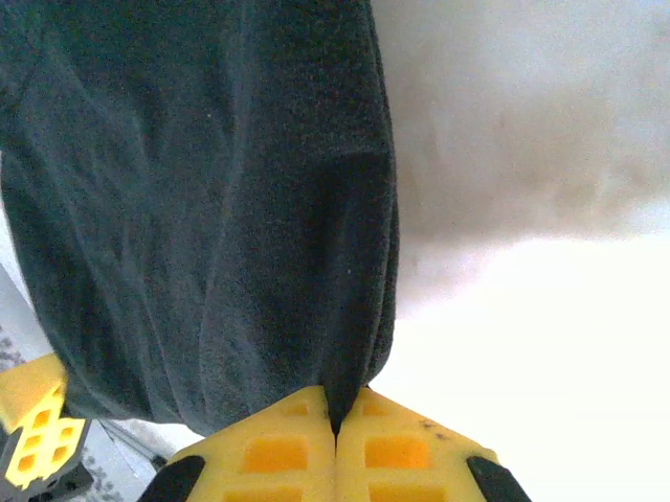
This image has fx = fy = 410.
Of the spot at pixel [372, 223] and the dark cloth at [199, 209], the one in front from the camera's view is the spot at pixel [372, 223].
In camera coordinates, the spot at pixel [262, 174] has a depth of 117 mm.
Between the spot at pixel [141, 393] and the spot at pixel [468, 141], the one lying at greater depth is the spot at pixel [141, 393].
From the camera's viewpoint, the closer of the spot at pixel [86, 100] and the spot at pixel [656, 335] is the spot at pixel [656, 335].
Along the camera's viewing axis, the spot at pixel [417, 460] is 71 mm out.
